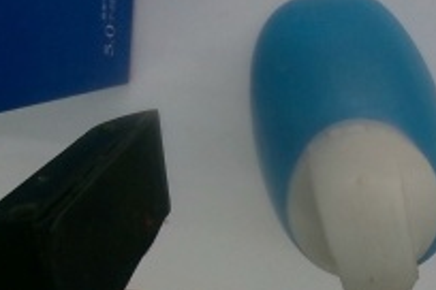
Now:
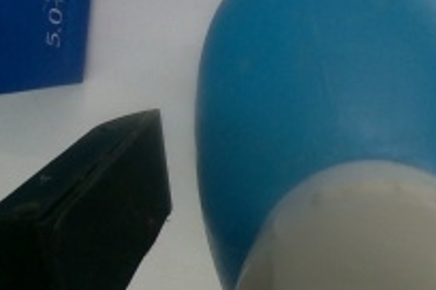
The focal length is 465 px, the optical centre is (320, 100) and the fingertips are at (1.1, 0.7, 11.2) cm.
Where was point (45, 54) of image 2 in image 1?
[101, 62]
